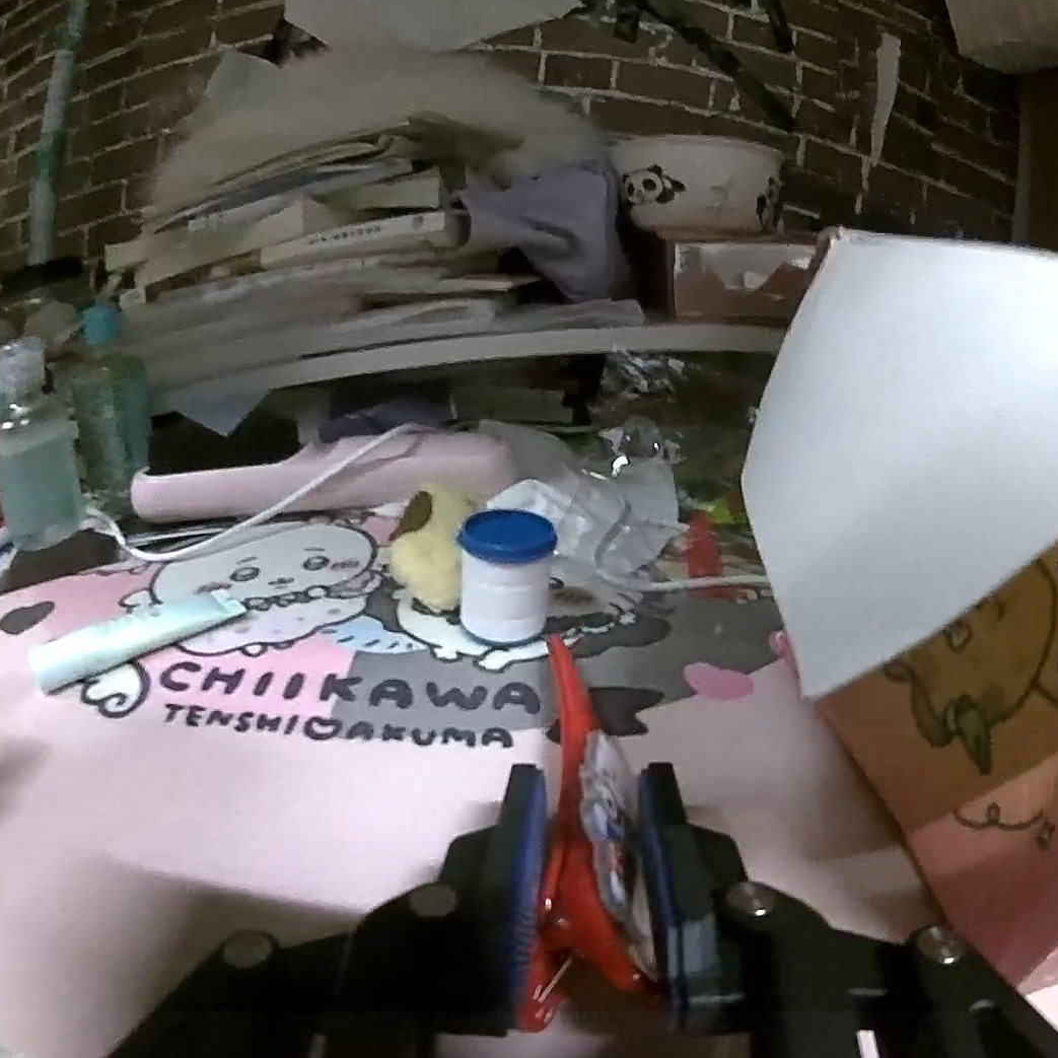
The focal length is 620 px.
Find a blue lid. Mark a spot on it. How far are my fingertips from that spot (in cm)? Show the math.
Where the fingertips would meet: pixel (597, 790), depth ~ 12.9 cm
Blue lid: pixel (499, 534), depth ~ 18.9 cm
Ahead = object depth - fingertip depth = 18.9 - 12.9 = 6.0 cm
Right of the fingertips ~ -3.0 cm
Down from the fingertips ~ -6.3 cm
Distance = sqrt(ahead**2 + right**2 + down**2) = sqrt(6.0**2 + (-3.0)**2 + (-6.3)**2) = 9.2 cm
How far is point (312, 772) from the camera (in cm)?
14.4
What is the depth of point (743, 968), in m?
0.07
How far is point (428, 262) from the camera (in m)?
0.32
